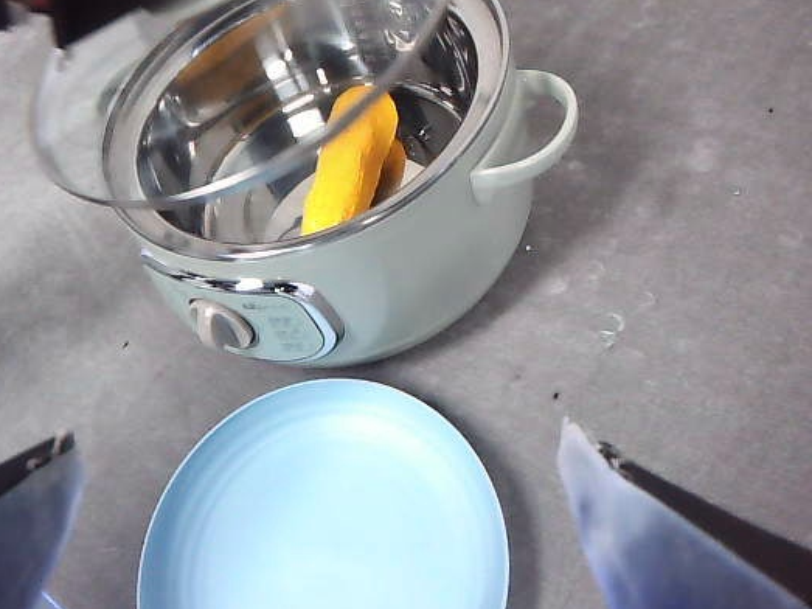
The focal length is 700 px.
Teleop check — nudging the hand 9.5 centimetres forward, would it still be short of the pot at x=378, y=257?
yes
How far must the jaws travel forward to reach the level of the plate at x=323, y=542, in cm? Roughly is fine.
approximately 20 centimetres
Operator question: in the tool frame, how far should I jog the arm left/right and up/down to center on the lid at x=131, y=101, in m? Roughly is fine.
left by 0.12 metres, up by 0.04 metres
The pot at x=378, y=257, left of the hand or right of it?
right
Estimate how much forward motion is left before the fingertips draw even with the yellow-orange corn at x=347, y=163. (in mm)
approximately 305 millimetres
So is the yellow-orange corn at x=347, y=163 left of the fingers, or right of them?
right
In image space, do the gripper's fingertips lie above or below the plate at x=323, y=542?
above
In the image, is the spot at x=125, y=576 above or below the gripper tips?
below
